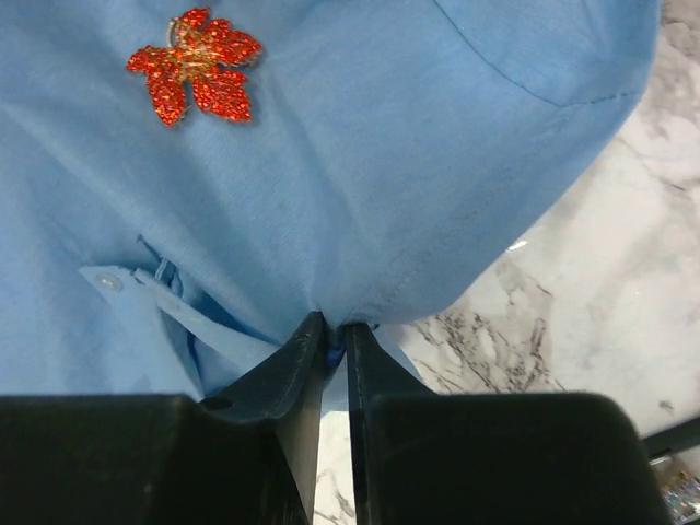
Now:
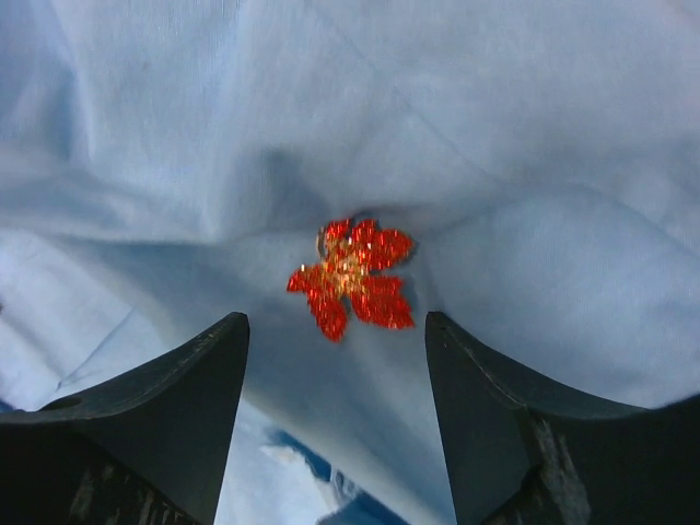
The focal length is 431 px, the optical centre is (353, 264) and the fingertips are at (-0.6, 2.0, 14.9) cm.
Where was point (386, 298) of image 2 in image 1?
[228, 89]
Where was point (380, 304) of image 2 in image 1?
[220, 94]
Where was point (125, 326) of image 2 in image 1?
out of view
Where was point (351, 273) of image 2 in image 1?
[198, 63]
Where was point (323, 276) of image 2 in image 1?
[167, 58]
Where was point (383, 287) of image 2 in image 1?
[226, 79]
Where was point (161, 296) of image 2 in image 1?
out of view
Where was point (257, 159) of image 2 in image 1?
out of view
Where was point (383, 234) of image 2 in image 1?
[236, 35]
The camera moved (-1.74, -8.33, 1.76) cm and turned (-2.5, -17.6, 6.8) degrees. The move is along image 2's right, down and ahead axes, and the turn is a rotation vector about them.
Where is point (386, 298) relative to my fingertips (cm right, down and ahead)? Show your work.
Match in image 1: (228, 89)
Lens distortion: small
Corrected for the turn = (228, 89) rotated by (2.5, 17.6, -6.8) degrees = (342, 83)
Parallax in y = 83 - 298 = -215 px
Pixels from centre = 83 - 264 = -181 px
Depth = (focal length * move down - pixels from centre * move ahead) / parallax = (431 * (-8.33) - (-181) * 1.76) / (-215) = (-3590.23 - (-318.56)) / (-215) = -3271.67 / (-215) = 15.2 cm
Right of the camera = (x - centre x) * depth / focal length = (386 - 353) * 15.2 / 431 = 1.2 cm
Down from the camera = (y - centre y) * depth / focal length = (298 - 264) * 15.2 / 431 = 1.2 cm
From the fingertips = (right, down, depth) - fingertips = (1.2, 1.2, 15.2) - (-0.6, 2.0, 14.9) = (1.8, -0.8, 0.3) cm
Between the fingers? maybe
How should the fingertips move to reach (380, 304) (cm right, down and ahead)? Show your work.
Match in image 1: (220, 94)
Lens distortion: small
Corrected for the turn = (220, 94) rotated by (2.5, 17.6, -6.8) degrees = (336, 90)
Parallax in y = 90 - 304 = -214 px
Pixels from centre = 90 - 264 = -174 px
Depth = (focal length * move down - pixels from centre * move ahead) / parallax = (431 * (-8.33) - (-174) * 1.76) / (-214) = (-3590.23 - (-306.24)) / (-214) = -3283.99 / (-214) = 15.3 cm
Right of the camera = (x - centre x) * depth / focal length = (380 - 353) * 15.3 / 431 = 1.0 cm
Down from the camera = (y - centre y) * depth / focal length = (304 - 264) * 15.3 / 431 = 1.4 cm
From the fingertips = (right, down, depth) - fingertips = (1.0, 1.4, 15.3) - (-0.6, 2.0, 14.9) = (1.6, -0.6, 0.4) cm
Between the fingers? maybe
